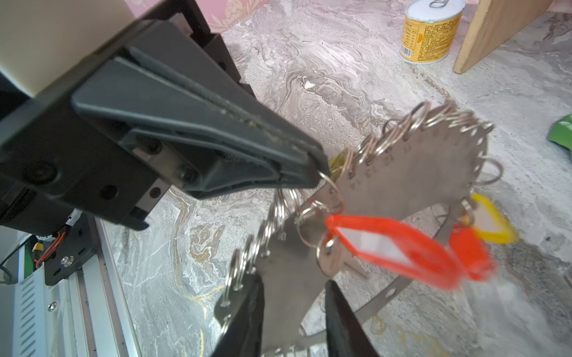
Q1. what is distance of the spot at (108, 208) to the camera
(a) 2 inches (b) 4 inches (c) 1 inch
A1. (b)

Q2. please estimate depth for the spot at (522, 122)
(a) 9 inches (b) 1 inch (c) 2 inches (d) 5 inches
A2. (a)

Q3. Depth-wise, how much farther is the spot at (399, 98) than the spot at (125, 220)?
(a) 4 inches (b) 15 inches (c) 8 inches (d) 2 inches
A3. (c)

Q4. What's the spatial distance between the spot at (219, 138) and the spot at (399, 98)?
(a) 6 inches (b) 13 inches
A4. (b)

